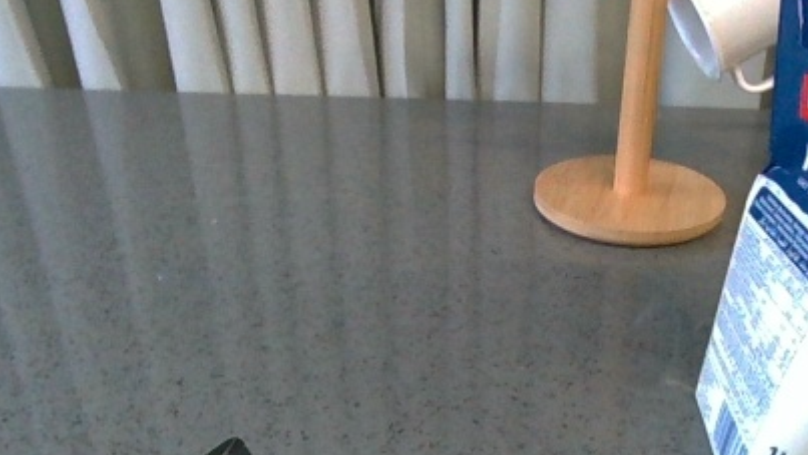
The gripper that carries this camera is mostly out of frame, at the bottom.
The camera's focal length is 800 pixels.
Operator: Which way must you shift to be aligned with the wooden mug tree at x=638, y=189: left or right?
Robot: It's right for the wooden mug tree at x=638, y=189.
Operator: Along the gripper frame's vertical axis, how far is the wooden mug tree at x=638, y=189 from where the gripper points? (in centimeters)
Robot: Move 14.1 centimeters down.
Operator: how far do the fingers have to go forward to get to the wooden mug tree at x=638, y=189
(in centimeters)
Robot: Roughly 41.1 centimeters.
